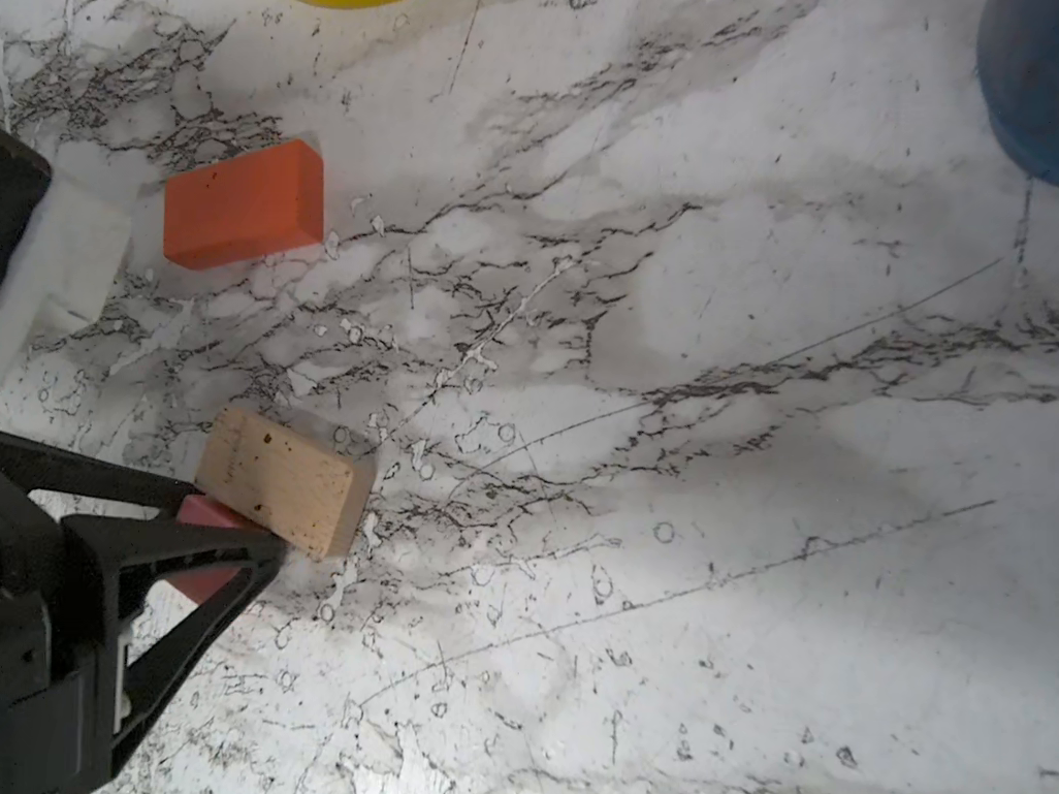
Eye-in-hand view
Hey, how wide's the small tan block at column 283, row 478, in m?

0.030

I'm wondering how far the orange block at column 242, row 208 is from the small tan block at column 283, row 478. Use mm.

91

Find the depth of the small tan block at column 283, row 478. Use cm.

22.4

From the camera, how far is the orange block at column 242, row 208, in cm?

24.1

